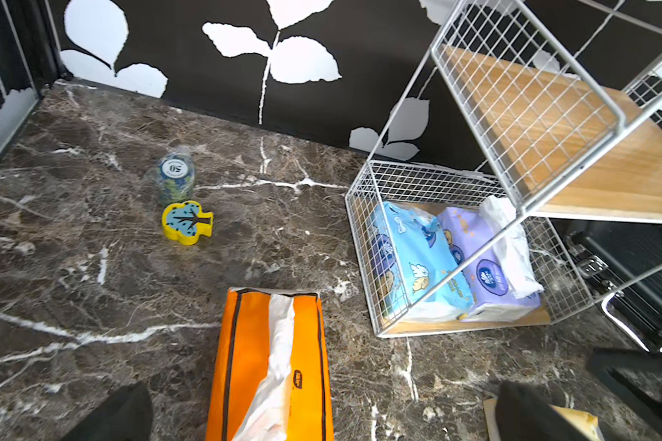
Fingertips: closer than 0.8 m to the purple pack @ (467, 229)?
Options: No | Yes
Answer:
Yes
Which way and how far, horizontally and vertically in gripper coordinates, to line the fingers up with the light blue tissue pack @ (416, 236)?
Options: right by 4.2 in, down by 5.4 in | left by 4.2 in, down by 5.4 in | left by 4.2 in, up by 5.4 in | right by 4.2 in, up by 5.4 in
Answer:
right by 4.2 in, down by 5.4 in
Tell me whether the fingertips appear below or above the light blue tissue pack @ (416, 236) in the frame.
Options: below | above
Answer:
below
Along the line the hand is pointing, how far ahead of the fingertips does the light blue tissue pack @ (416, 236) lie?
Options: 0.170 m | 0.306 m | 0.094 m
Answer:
0.306 m
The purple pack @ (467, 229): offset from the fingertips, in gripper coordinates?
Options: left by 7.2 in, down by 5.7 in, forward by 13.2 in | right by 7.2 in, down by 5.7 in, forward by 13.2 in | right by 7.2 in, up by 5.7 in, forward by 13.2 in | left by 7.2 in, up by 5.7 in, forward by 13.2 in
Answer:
right by 7.2 in, down by 5.7 in, forward by 13.2 in
